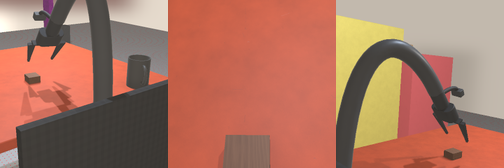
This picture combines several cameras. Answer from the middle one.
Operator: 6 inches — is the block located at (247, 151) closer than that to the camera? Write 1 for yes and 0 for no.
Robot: 0
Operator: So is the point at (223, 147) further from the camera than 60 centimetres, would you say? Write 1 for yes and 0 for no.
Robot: 0
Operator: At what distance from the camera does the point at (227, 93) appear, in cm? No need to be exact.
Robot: 26
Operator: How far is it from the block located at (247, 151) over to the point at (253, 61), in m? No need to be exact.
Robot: 0.12
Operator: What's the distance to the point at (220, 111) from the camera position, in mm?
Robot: 250
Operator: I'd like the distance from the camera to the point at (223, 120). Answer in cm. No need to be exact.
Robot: 24
